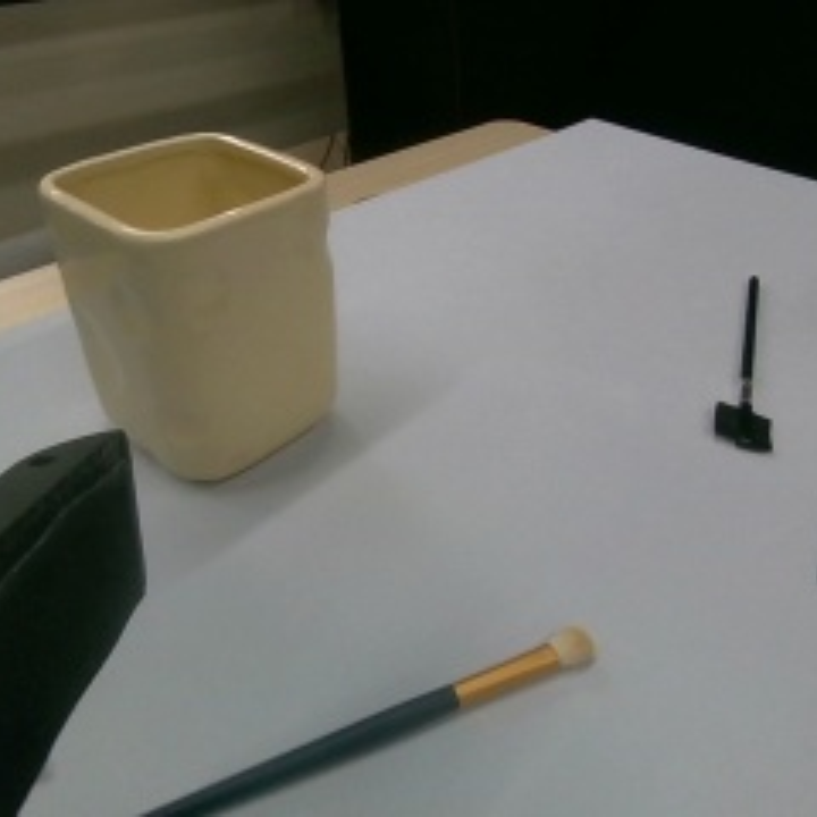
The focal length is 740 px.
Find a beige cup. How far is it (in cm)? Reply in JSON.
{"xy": [229, 362], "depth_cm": 26.2}
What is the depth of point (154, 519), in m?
0.28
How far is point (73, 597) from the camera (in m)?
0.07
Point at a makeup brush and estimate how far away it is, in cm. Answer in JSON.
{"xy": [566, 651], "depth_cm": 23.2}
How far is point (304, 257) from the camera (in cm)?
26.9
